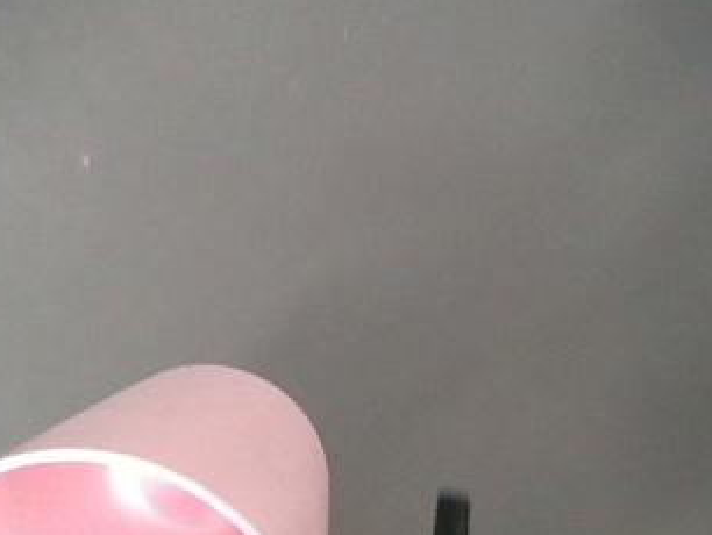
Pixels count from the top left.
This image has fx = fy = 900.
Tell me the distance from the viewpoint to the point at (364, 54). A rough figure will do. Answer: Close to 51 cm.
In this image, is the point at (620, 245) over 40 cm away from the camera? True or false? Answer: true
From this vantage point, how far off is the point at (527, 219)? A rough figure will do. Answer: The point at (527, 219) sits about 54 cm away.
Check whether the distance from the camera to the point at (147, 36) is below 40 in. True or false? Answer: true
